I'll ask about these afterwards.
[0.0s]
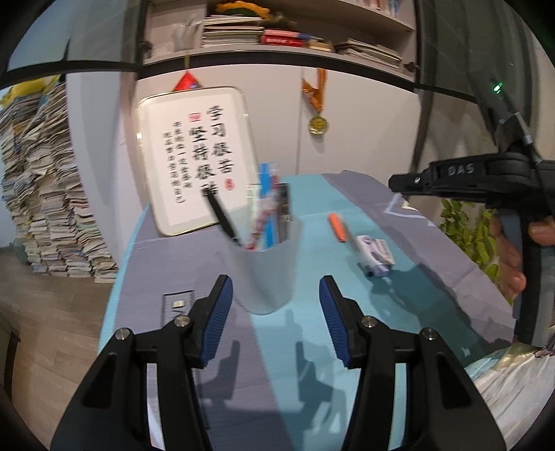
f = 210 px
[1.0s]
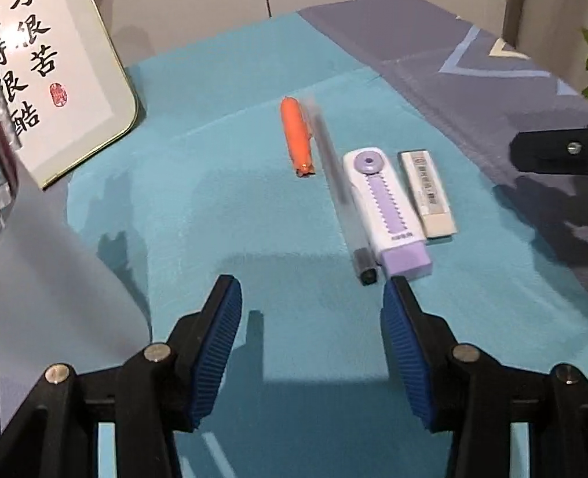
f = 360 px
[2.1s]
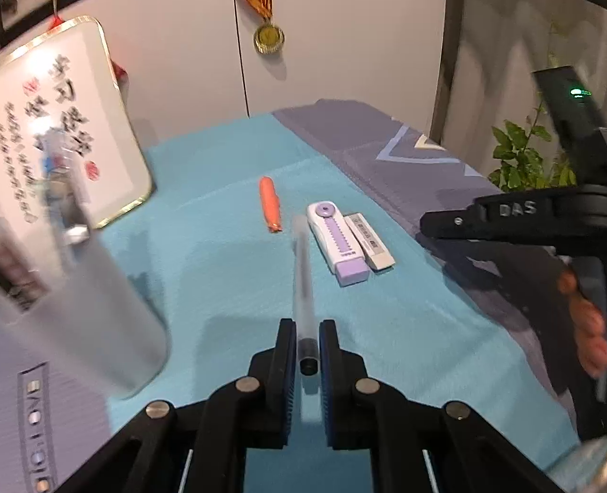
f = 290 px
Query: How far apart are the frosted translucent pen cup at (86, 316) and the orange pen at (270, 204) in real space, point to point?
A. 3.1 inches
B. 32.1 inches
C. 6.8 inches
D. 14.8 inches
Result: C
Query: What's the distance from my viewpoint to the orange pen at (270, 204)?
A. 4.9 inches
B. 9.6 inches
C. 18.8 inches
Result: B
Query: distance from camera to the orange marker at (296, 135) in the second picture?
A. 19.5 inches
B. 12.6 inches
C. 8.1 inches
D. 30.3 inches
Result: C
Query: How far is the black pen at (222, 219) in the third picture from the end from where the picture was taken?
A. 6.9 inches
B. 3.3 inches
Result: A
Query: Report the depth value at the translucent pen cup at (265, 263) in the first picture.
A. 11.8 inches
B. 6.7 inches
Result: B
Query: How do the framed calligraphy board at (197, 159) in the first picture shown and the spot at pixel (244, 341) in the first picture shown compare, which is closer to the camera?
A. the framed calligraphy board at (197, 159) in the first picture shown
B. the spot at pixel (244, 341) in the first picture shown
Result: B
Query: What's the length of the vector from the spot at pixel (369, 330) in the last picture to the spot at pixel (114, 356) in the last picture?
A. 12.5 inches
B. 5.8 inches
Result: B
